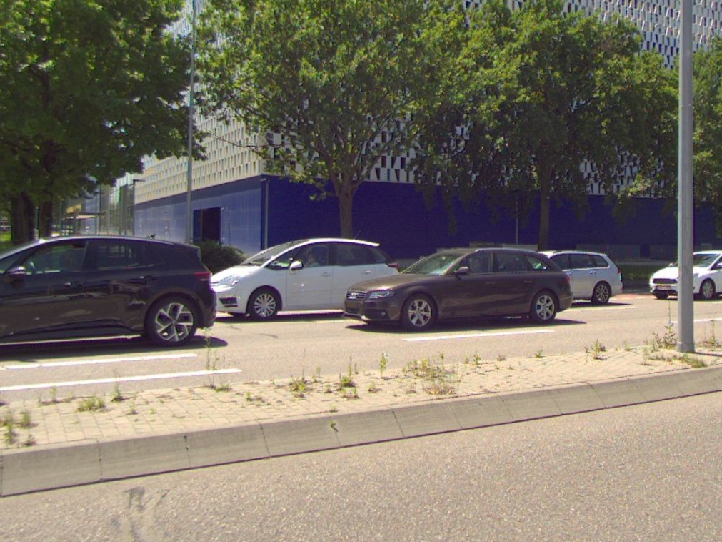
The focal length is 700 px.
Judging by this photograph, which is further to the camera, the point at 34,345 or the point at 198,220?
the point at 198,220

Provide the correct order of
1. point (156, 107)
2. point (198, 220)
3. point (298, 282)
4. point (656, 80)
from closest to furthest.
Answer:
point (298, 282) < point (156, 107) < point (656, 80) < point (198, 220)

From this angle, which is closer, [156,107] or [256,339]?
[256,339]

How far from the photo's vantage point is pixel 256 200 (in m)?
41.1

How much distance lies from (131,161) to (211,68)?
4404 mm

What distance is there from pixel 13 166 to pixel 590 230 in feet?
134

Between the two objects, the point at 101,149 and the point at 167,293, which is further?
the point at 101,149

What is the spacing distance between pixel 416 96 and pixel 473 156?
9033mm

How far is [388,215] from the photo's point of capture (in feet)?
147

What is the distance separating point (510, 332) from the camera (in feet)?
35.1

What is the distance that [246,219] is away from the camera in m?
42.6

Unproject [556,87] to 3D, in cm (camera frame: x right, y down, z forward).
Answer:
(817, -734, 2857)

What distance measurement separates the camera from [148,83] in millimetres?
25324

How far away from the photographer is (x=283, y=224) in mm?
41628

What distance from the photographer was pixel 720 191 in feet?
127

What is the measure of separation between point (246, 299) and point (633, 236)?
47.9m

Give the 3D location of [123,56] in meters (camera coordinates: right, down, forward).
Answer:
(-8.57, -7.43, 25.46)

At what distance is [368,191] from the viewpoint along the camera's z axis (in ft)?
145

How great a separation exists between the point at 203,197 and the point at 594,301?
127 feet

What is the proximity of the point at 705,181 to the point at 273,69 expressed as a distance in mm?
27138

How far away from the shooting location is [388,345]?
9.39 meters

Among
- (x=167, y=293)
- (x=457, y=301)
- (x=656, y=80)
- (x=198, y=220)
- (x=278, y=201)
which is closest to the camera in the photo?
(x=167, y=293)

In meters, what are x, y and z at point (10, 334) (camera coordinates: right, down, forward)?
(-4.41, 0.76, 9.17)
